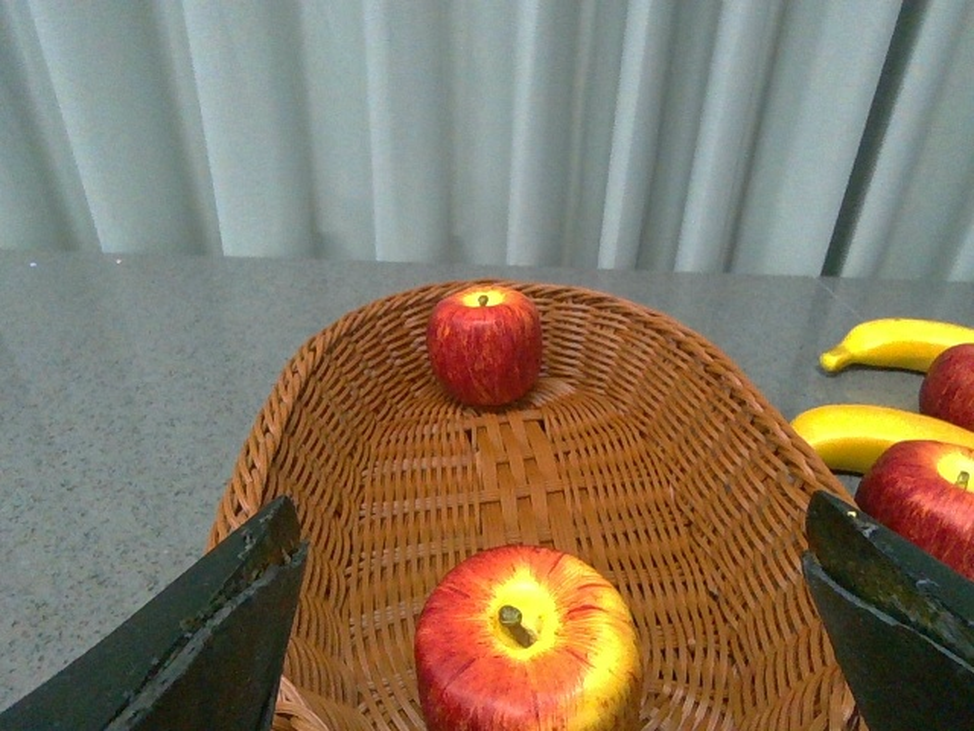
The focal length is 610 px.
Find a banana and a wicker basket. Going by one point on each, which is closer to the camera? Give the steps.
Banana: at (907, 343), depth ≈ 45.9 cm
Wicker basket: at (644, 463), depth ≈ 33.6 cm
Depths: 33.6 < 45.9
Closer: wicker basket
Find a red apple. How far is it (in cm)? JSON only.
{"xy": [918, 486], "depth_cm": 25.9}
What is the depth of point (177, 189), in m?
0.67
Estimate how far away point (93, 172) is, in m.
0.62
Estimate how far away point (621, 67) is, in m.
0.57
